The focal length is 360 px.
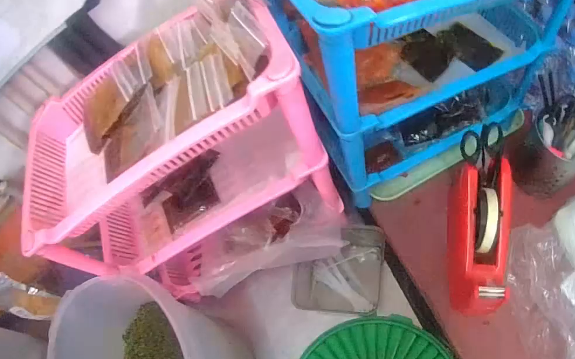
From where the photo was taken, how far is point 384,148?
0.51 metres

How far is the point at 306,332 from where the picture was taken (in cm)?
48.2

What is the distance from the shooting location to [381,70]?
41.4cm

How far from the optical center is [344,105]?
314mm

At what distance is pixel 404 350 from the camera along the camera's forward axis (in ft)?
1.41

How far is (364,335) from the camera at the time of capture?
45.6 centimetres

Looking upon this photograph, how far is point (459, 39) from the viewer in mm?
417

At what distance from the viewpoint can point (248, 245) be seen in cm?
46.1
